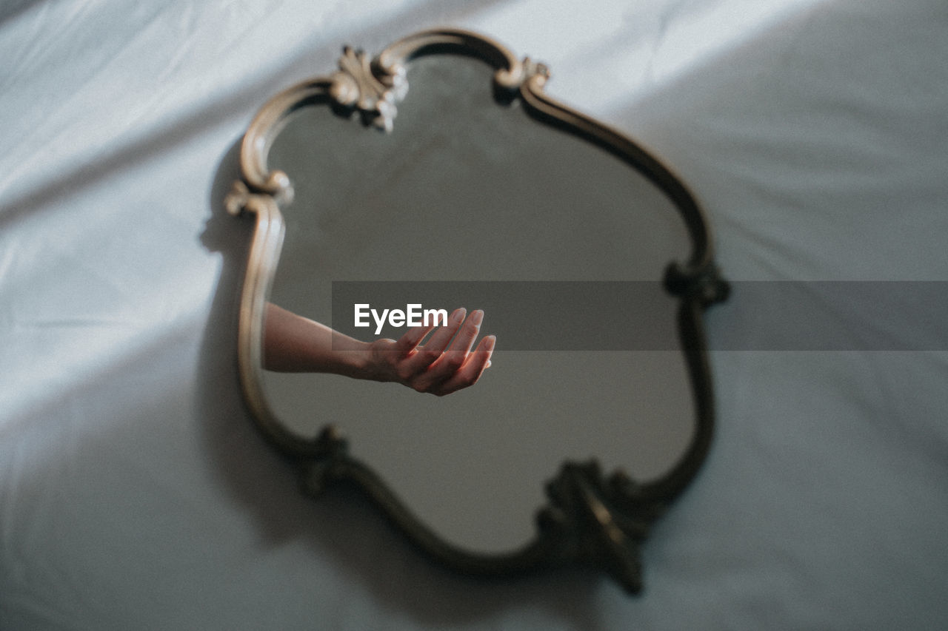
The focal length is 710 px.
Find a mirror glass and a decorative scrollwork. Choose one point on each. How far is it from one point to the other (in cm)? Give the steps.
Mirror glass: at (495, 240), depth ≈ 60.6 cm
Decorative scrollwork: at (598, 520), depth ≈ 51.0 cm
Difference across the image ≈ 22.2 cm
Depth difference = 60.6 - 51.0 = 9.6 cm
Straight-line distance = sqrt(difference across the image^2 + depth difference^2) = sqrt(22.2^2 + 9.6^2) = 24.2 cm
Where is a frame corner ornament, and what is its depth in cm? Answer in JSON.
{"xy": [368, 88], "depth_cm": 67.9}
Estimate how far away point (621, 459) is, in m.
0.534
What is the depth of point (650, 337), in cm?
56.3
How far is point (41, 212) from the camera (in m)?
0.711
